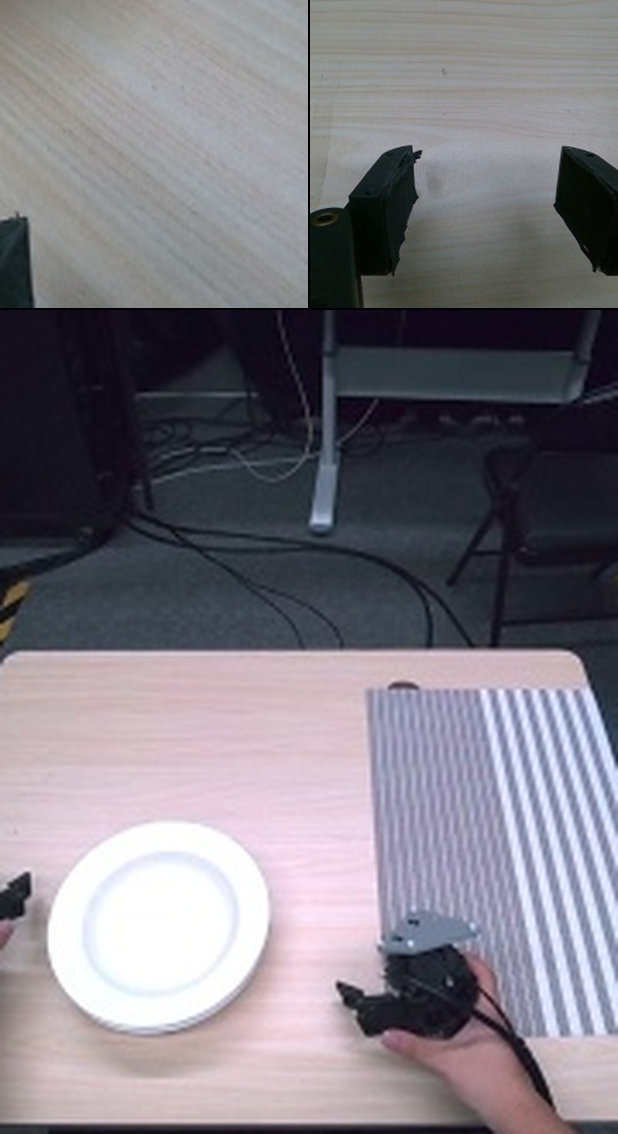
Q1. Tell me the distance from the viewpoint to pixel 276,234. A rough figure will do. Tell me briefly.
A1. It's about 5 inches away.

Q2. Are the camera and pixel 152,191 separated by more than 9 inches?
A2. No

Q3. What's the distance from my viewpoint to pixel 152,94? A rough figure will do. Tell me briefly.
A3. Pixel 152,94 sits about 6 inches away.

